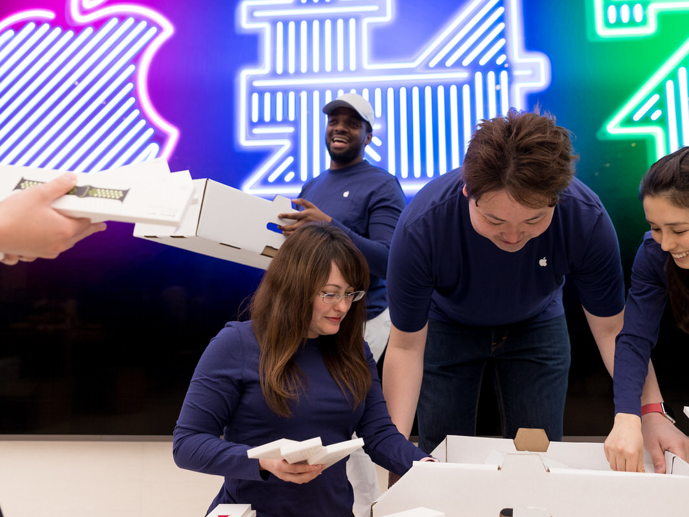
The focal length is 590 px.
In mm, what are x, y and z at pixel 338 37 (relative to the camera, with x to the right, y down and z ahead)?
(-24, -946, 2550)

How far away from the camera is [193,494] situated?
8.15 feet

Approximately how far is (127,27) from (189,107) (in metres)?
0.46

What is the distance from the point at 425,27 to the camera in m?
2.52

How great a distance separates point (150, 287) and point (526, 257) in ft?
5.59

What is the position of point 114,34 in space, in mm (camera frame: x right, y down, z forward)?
(-1014, -987, 2645)

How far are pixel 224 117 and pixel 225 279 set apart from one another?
70 centimetres

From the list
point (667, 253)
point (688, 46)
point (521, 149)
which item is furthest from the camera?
point (688, 46)

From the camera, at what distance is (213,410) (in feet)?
3.78

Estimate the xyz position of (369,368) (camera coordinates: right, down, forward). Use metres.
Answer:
(0.06, 0.25, 1.33)

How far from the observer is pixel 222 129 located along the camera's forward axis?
2.58 metres

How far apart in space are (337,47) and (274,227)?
1133mm

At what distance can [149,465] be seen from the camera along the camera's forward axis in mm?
2509

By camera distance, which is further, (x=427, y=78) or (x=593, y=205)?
(x=427, y=78)

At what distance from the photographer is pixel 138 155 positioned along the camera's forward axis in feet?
8.53

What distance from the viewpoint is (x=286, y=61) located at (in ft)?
8.45

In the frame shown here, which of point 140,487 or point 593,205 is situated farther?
point 140,487

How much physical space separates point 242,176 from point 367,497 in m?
1.38

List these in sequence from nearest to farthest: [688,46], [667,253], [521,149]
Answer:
[521,149] < [667,253] < [688,46]

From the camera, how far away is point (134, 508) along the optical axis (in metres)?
2.52

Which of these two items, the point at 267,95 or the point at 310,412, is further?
the point at 267,95

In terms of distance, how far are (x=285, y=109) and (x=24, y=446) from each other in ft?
5.98

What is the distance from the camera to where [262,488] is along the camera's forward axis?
1155 mm
